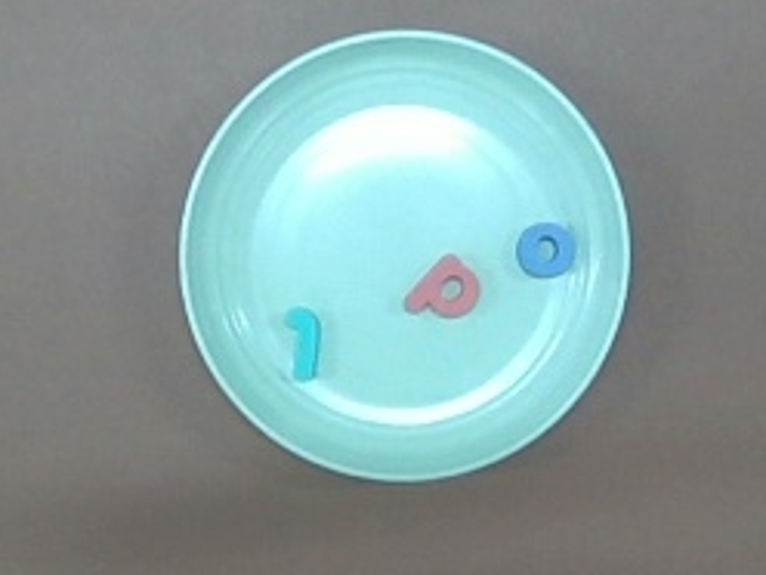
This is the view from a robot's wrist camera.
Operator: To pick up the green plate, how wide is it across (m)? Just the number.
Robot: 0.197
